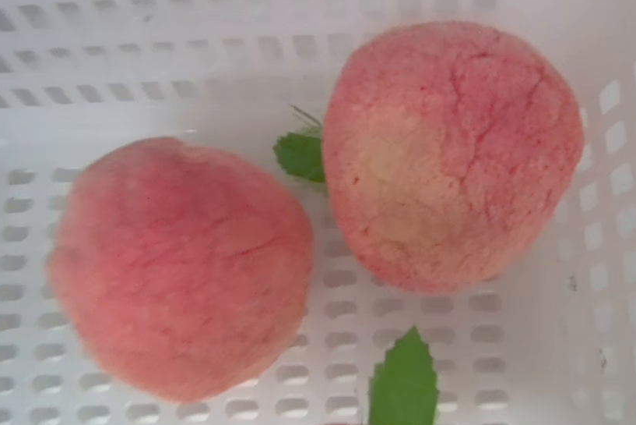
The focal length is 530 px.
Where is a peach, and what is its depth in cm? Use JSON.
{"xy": [182, 260], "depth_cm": 11.3}
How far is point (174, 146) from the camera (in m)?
0.12
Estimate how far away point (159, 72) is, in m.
0.17
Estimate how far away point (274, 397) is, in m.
0.17
